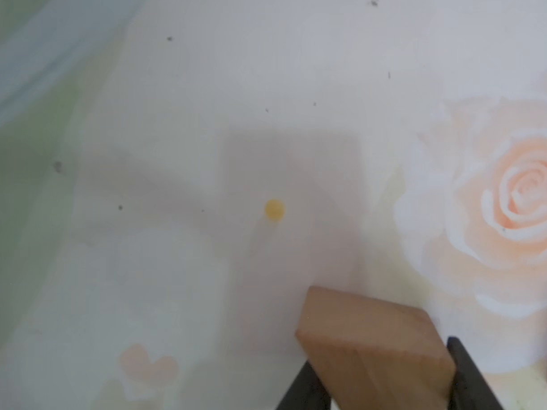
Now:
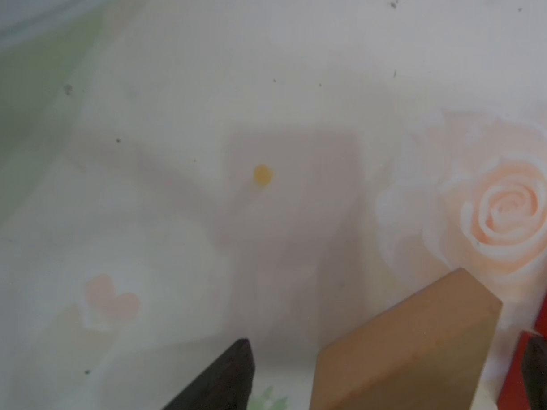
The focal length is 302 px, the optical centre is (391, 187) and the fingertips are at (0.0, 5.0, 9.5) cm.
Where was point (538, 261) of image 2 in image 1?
out of view
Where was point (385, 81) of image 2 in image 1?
[379, 85]
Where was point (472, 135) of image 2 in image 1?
[480, 122]
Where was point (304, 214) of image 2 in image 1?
[323, 240]
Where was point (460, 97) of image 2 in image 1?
[460, 84]
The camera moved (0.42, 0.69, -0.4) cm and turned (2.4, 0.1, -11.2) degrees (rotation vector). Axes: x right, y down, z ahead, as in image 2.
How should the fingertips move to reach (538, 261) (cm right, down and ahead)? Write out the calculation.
Match in image 1: out of view, so can't triangulate
Estimated depth ≈ 11.5 cm
Right of the camera ≈ 5.6 cm
Down from the camera ≈ 2.6 cm
From the fingertips = (right, down, depth) - fingertips = (5.6, 2.6, 11.5) - (0.0, 5.0, 9.5) = (5.6, -2.4, 2.0) cm
Is that point where the fingertips would close? no
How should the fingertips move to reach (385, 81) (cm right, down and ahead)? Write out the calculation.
Match in image 1: (379, 85)
Lens distortion: small
With the camera's turn undone = (379, 85) rotated by (-2.4, -0.1, 11.2) degrees = (397, 98)
Disparity in y = 98 - 81 = 17 px
Pixels from centre = 98 - 187 = -89 px
Depth = (focal length × move down - pixels from centre × move ahead) / disparity = (302 × 0.69 - (-89) × (-0.4)) / 17 = (208.38 - 35.6) / 17 = 172.78 / 17 = 10.2 cm
Right of the camera ≈ -0.2 cm
Down from the camera ≈ -3.3 cm
From the fingertips = (right, down, depth) - fingertips = (-0.2, -3.3, 10.2) - (0.0, 5.0, 9.5) = (-0.2, -8.3, 0.7) cm
Is that point where the fingertips would close? no
